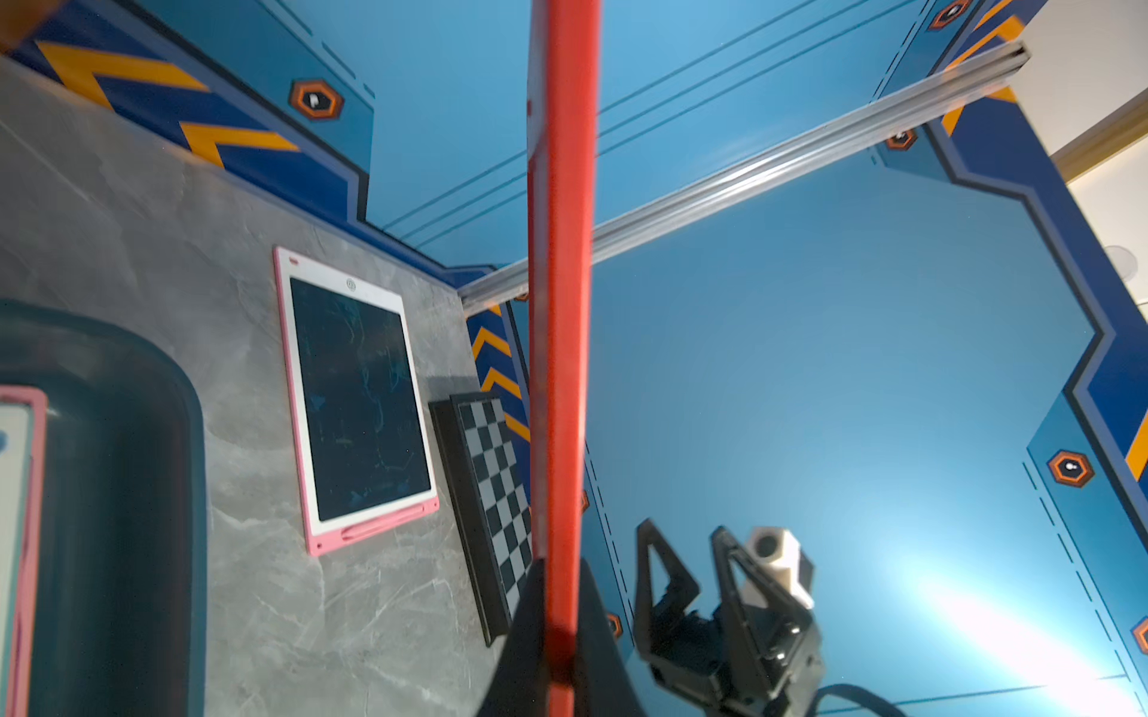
Question: which direction does the pink-framed tablet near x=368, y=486 have to move sideways to be centered in the pic?
A. right
B. left
Answer: A. right

Question: Seen from the camera, does the black-and-white chequered board near x=484, y=419 appear closer or farther than the pink-framed tablet?
A. closer
B. farther
Answer: B. farther

